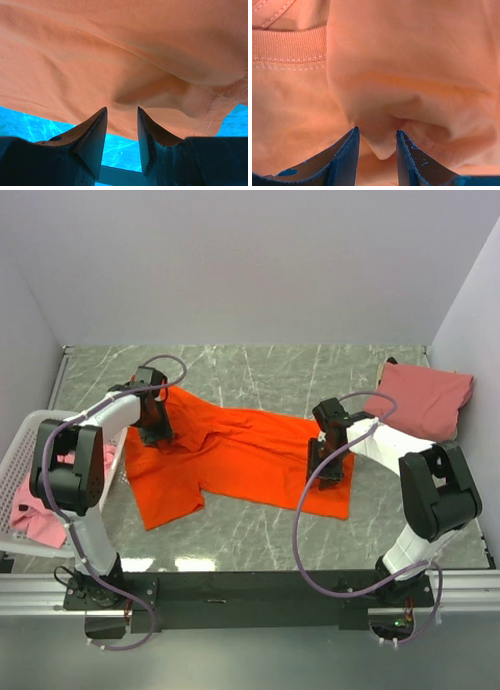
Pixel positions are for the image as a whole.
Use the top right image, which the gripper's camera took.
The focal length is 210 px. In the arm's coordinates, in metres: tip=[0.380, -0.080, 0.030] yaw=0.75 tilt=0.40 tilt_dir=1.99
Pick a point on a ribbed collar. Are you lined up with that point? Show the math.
Ribbed collar: at (267, 45)
Spot straight below the gripper: (376, 129)
Offset right in the picture ≈ -0.064 m
Offset up in the picture ≈ 0.059 m
Picture right, in the arm's axes = (cos(yaw), sin(yaw)) = (cos(0.75), sin(0.75)) = (0.732, 0.682)
Picture up, in the arm's axes = (-sin(yaw), cos(yaw)) = (-0.682, 0.732)
Move = offset right × picture right + offset up × picture up = -0.064 × (0.732, 0.682) + 0.059 × (-0.682, 0.732) = (-0.087, 0.000) m
New position = tip + move = (0.380, -0.080) + (-0.087, 0.000) = (0.293, -0.080) m
Length of the move = √((-0.087)² + 0.000²) = 0.087 m
Lined up (within 0.02 m)? 0.087 ≥ 0.02, so no
